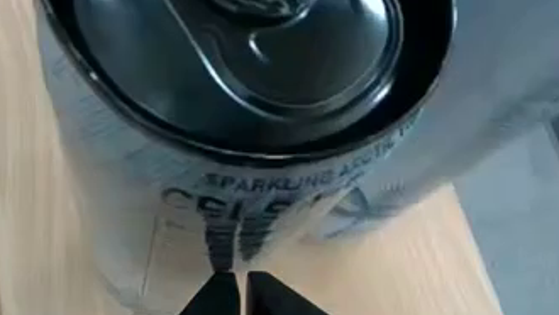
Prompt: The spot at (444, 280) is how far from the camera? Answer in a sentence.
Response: The range from the camera to the spot at (444, 280) is 24.0 cm.

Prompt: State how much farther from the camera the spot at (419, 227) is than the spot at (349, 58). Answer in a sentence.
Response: In this image, the spot at (419, 227) is behind the spot at (349, 58) by roughly 16.5 cm.

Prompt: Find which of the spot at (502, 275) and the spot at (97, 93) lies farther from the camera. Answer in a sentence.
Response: Of the pair the spot at (502, 275) and the spot at (97, 93), the one farther out is the spot at (502, 275).

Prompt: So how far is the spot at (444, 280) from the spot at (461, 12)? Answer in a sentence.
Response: From the spot at (444, 280) to the spot at (461, 12) it is 15.1 cm.

